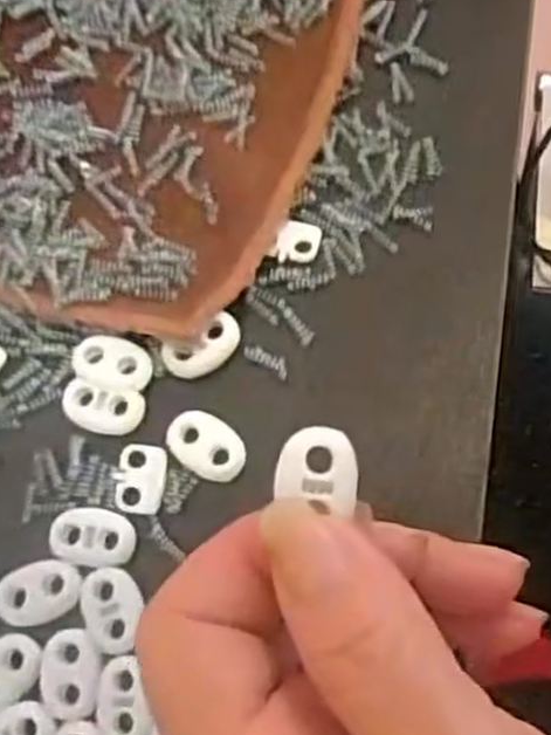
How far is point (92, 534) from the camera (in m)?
0.24
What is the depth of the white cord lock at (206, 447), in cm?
24.8
